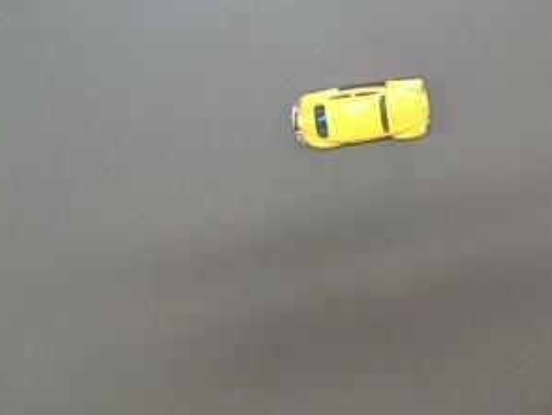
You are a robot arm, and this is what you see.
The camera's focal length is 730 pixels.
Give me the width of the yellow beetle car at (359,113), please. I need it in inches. Roughly 1.8 inches.
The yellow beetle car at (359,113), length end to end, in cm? 11.1 centimeters or so.
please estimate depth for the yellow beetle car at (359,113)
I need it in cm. Its depth is about 56.8 centimeters.
